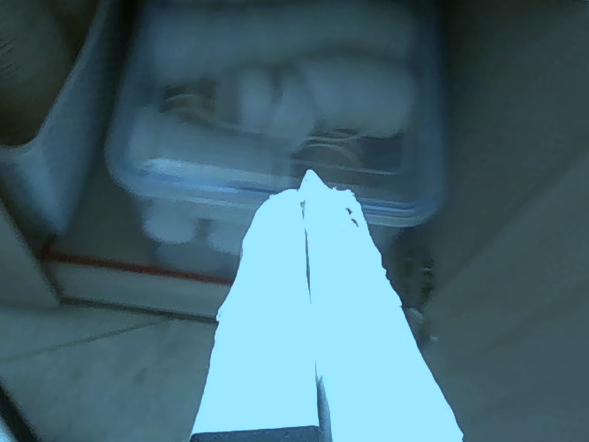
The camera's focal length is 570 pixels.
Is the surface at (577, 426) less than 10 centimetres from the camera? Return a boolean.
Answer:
False
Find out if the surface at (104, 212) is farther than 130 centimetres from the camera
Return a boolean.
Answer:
False
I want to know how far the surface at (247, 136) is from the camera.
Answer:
Approximately 53.2 centimetres
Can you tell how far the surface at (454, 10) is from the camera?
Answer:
Approximately 60.2 centimetres
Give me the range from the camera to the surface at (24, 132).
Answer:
Approximately 52.9 centimetres
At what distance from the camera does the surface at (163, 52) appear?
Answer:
Approximately 56.2 centimetres
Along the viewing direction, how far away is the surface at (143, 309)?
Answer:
Approximately 72.5 centimetres
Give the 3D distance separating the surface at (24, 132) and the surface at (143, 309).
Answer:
Approximately 28.7 centimetres
